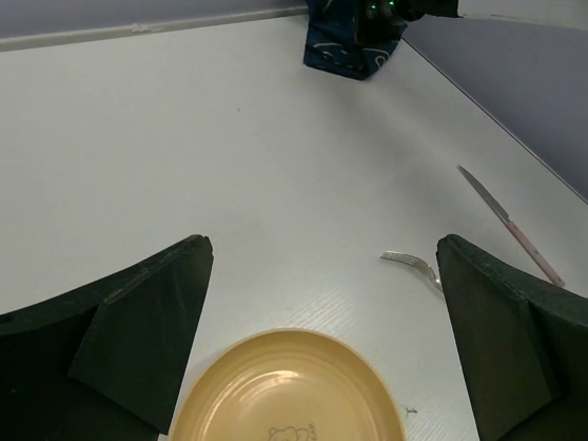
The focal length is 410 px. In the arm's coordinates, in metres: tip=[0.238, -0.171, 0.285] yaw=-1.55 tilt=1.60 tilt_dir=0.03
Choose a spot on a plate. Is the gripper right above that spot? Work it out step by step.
Plate: at (285, 385)
Where the gripper would land: (233, 414)
Gap right in the picture ≈ 0.044 m
Gap up in the picture ≈ 0.028 m
Picture right, in the arm's axes = (cos(yaw), sin(yaw)) = (cos(-1.55), sin(-1.55)) = (0.021, -1.000)
Picture up, in the arm's axes = (-sin(yaw), cos(yaw)) = (1.000, 0.021)
Move = gap right · picture right + gap up · picture up = 0.044 · (0.021, -1.000) + 0.028 · (1.000, 0.021) = (0.029, -0.043) m
Target = tip + move = (0.238, -0.171) + (0.029, -0.043) = (0.267, -0.214) m
Distance to move = √(0.029² + (-0.043)²) = 0.052 m
Lined up (within 0.02 m)? 0.052 ≥ 0.02, so no
